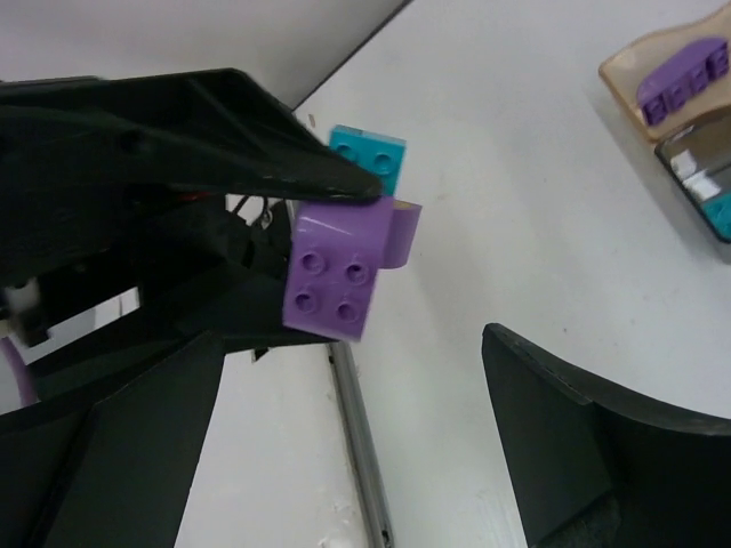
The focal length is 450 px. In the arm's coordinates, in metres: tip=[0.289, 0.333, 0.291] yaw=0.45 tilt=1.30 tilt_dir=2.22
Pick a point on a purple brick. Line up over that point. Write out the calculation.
Purple brick: pixel (337, 274)
Spot straight below the gripper: (566, 398)
Gap right in the image ≈ -0.007 m
Gap up in the image ≈ 0.023 m
Image right, in the arm's axes = (cos(yaw), sin(yaw)) = (cos(0.45), sin(0.45)) = (0.900, 0.435)
Image up, in the arm's axes = (-sin(yaw), cos(yaw)) = (-0.435, 0.900)
Move = gap right · image right + gap up · image up = -0.007 · (0.900, 0.435) + 0.023 · (-0.435, 0.900) = (-0.016, 0.018) m
Target = tip + move = (0.289, 0.333) + (-0.016, 0.018) = (0.273, 0.351) m
Distance to move = √((-0.016)² + 0.018²) = 0.024 m
Lined up before moving (within 0.02 m)? 0.024 ≥ 0.02, so no
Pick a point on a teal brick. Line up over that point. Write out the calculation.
Teal brick: pixel (367, 154)
Spot straight below the gripper: (566, 398)
Gap right in the image ≈ 0.005 m (measured in the arm's xy plane; from this camera angle, the point appears left of the landing spot)
Gap up in the image ≈ 0.071 m
Image right, in the arm's axes = (cos(yaw), sin(yaw)) = (cos(0.45), sin(0.45)) = (0.900, 0.435)
Image up, in the arm's axes = (-sin(yaw), cos(yaw)) = (-0.435, 0.900)
Move = gap right · image right + gap up · image up = 0.005 · (0.900, 0.435) + 0.071 · (-0.435, 0.900) = (-0.026, 0.066) m
Target = tip + move = (0.289, 0.333) + (-0.026, 0.066) = (0.263, 0.399) m
Distance to move = √((-0.026)² + 0.066²) = 0.071 m
Lined up before moving (within 0.02 m)? 0.071 ≥ 0.02, so no
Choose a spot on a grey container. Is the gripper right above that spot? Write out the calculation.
Grey container: pixel (707, 175)
Spot straight below the gripper: (566, 398)
Gap right in the image ≈ 0.123 m
Gap up in the image ≈ 0.134 m
Image right, in the arm's axes = (cos(yaw), sin(yaw)) = (cos(0.45), sin(0.45)) = (0.900, 0.435)
Image up, in the arm's axes = (-sin(yaw), cos(yaw)) = (-0.435, 0.900)
Move = gap right · image right + gap up · image up = 0.123 · (0.900, 0.435) + 0.134 · (-0.435, 0.900) = (0.052, 0.174) m
Target = tip + move = (0.289, 0.333) + (0.052, 0.174) = (0.341, 0.507) m
Distance to move = √(0.052² + 0.174²) = 0.182 m
Lined up (within 0.02 m)? 0.182 ≥ 0.02, so no
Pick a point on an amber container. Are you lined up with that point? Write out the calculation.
Amber container: pixel (668, 73)
Spot straight below the gripper: (566, 398)
Gap right in the image ≈ 0.120 m
Gap up in the image ≈ 0.215 m
Image right, in the arm's axes = (cos(yaw), sin(yaw)) = (cos(0.45), sin(0.45)) = (0.900, 0.435)
Image up, in the arm's axes = (-sin(yaw), cos(yaw)) = (-0.435, 0.900)
Move = gap right · image right + gap up · image up = 0.120 · (0.900, 0.435) + 0.215 · (-0.435, 0.900) = (0.014, 0.246) m
Target = tip + move = (0.289, 0.333) + (0.014, 0.246) = (0.303, 0.579) m
Distance to move = √(0.014² + 0.246²) = 0.246 m
Lined up (within 0.02 m)? 0.246 ≥ 0.02, so no
